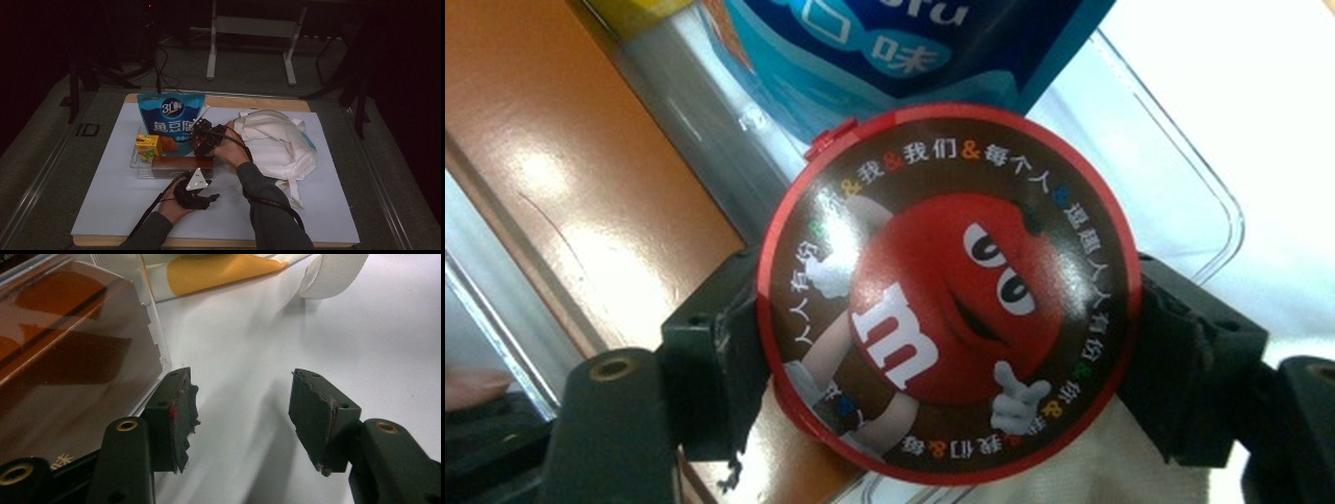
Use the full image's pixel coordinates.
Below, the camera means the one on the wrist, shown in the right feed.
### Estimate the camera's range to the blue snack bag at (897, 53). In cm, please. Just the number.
8.6

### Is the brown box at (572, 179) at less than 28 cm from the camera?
yes

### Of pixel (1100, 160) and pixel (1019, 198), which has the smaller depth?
pixel (1019, 198)

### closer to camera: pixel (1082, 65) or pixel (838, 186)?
pixel (838, 186)

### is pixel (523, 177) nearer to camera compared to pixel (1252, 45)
yes

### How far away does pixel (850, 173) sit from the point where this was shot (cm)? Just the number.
7.7

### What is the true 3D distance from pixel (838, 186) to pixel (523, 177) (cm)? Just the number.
9.1

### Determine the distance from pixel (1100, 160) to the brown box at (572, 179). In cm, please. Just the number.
19.1

